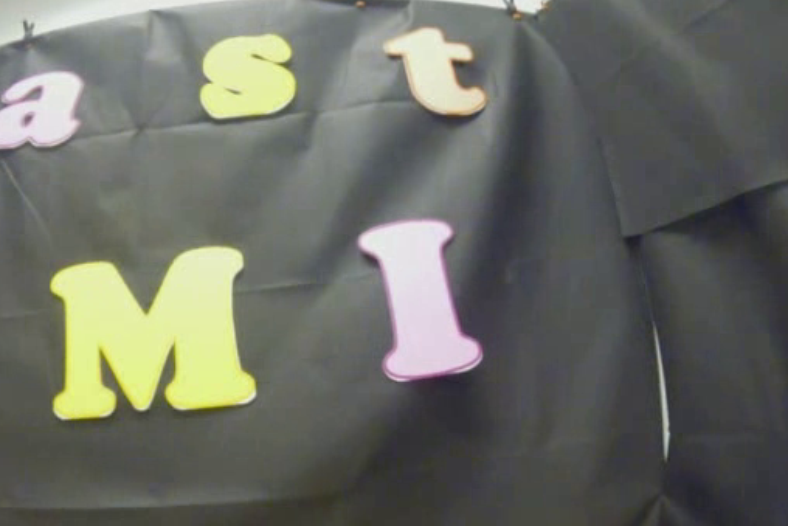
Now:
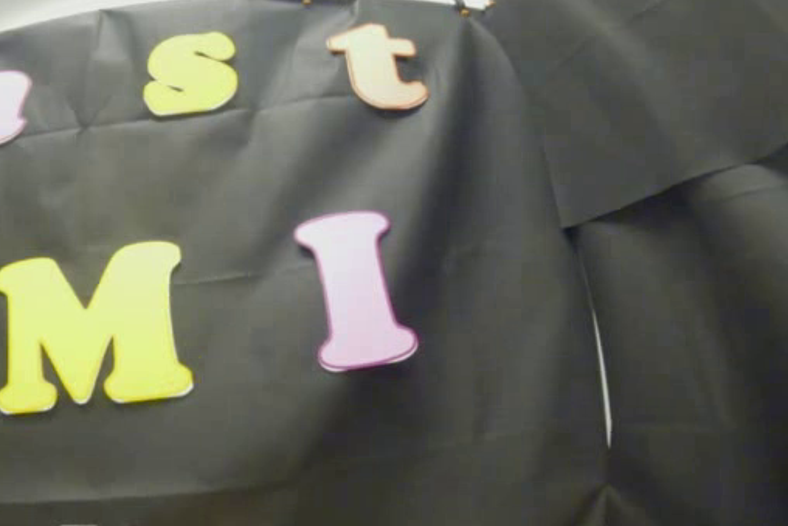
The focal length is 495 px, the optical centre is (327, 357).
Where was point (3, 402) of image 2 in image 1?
[60, 408]
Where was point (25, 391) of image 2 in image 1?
[83, 397]
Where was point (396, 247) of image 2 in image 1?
[460, 256]
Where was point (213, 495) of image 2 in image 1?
[275, 504]
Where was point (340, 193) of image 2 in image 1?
[403, 200]
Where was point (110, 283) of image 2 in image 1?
[171, 288]
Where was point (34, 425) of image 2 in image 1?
[92, 431]
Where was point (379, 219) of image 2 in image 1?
[443, 228]
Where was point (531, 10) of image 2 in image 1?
[585, 15]
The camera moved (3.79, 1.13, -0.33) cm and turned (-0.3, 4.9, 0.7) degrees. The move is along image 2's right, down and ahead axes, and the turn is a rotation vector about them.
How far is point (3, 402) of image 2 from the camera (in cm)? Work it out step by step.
Match in image 1: (60, 408)
Lens distortion: too large to triangulate
Estimated depth ~ 71.7 cm
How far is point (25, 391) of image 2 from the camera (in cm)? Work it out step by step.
Match in image 1: (83, 397)
Lens distortion: too large to triangulate
Estimated depth ~ 72.8 cm
